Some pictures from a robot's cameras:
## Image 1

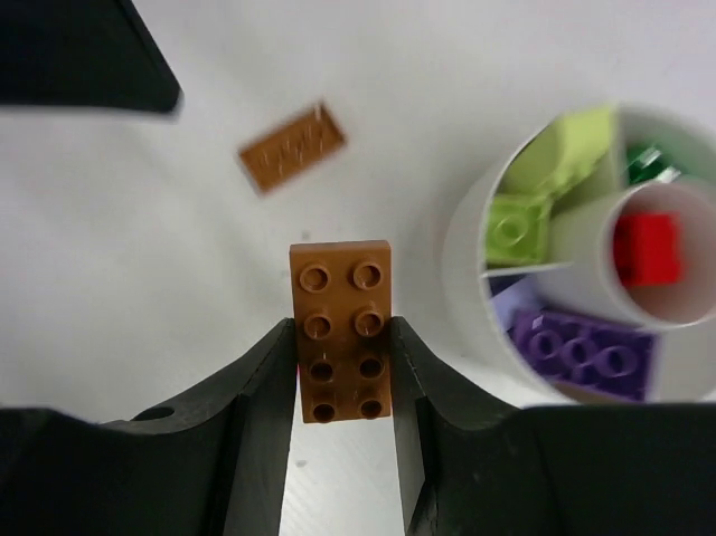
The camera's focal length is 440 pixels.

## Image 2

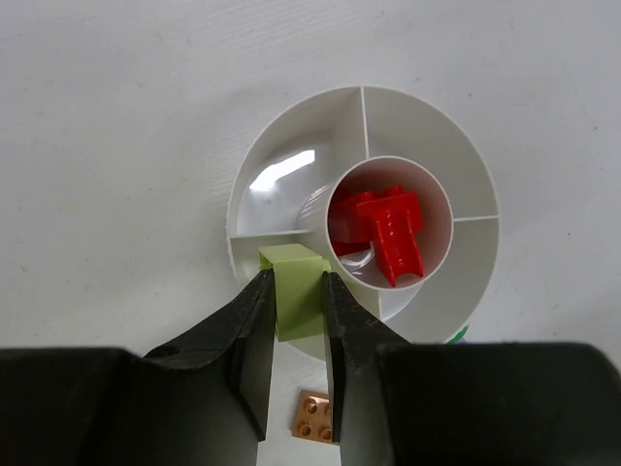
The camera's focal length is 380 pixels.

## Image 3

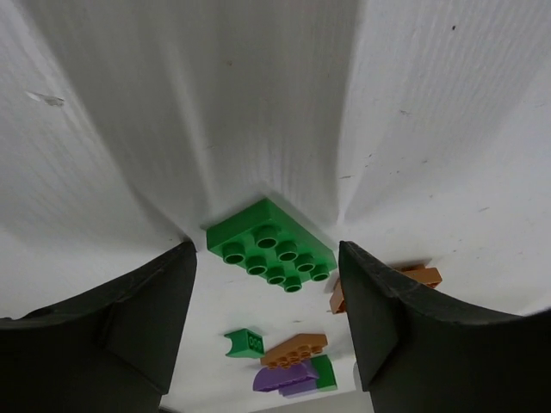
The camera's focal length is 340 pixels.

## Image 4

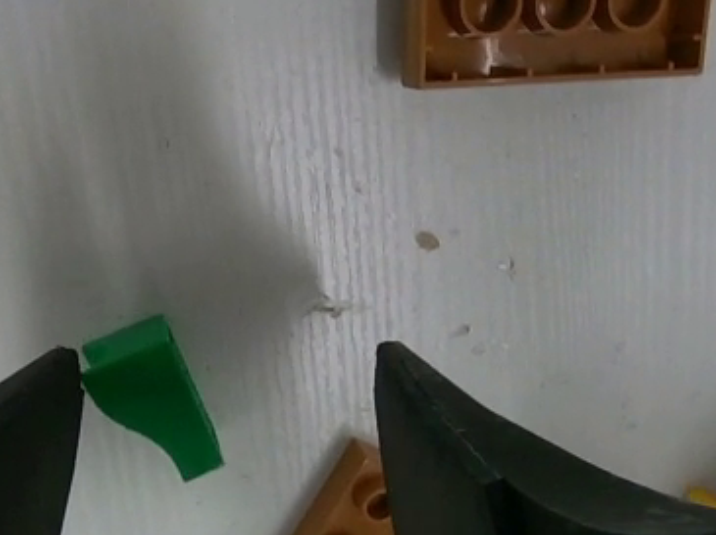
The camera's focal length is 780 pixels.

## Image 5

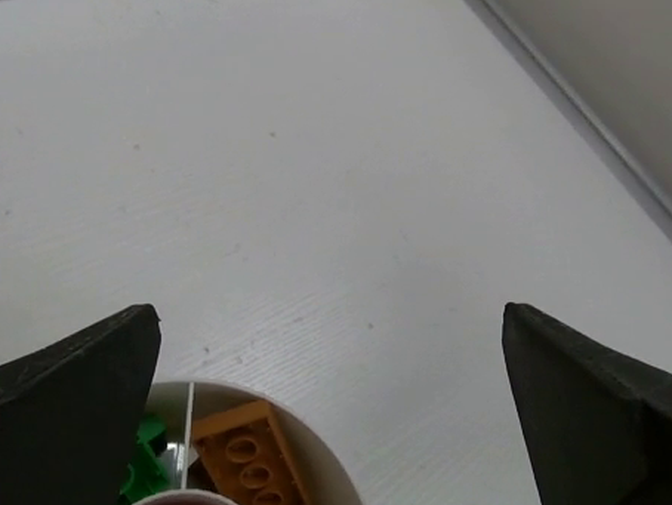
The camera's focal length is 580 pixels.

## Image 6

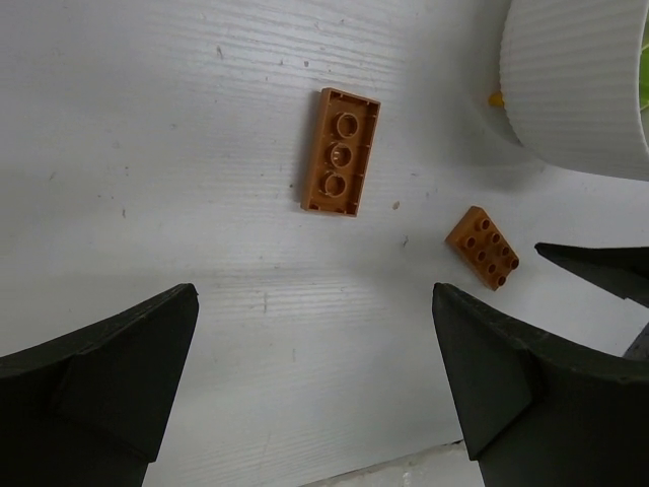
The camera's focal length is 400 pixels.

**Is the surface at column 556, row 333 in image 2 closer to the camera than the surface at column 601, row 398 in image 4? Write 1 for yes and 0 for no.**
0

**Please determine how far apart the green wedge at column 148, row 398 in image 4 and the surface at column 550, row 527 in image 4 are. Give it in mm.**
103

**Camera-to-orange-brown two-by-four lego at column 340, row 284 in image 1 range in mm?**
142

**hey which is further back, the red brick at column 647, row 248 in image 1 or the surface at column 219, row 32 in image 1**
surface at column 219, row 32 in image 1

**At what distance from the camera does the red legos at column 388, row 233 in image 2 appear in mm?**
173

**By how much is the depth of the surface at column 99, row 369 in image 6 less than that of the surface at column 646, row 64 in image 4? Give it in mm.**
84

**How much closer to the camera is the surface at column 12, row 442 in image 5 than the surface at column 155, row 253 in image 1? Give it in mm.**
188

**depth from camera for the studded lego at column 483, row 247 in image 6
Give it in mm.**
279

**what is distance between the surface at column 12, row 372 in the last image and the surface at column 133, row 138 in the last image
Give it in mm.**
136

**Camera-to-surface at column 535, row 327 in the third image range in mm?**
38

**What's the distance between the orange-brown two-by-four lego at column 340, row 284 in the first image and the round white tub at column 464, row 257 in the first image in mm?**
91

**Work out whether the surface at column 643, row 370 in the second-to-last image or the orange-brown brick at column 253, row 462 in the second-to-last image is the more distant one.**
orange-brown brick at column 253, row 462 in the second-to-last image

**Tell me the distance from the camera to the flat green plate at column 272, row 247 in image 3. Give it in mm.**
133

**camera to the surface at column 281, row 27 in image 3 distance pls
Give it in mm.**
79

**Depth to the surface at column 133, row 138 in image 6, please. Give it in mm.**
180

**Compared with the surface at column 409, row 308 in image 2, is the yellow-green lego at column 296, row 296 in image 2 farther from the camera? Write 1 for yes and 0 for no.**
0

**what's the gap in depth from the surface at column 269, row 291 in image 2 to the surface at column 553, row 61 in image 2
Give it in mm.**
205

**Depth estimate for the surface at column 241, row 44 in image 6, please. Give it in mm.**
187

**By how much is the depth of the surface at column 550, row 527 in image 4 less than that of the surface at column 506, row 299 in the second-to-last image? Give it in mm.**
338

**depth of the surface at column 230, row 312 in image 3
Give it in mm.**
220

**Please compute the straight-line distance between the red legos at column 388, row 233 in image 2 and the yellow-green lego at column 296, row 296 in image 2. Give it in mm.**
57

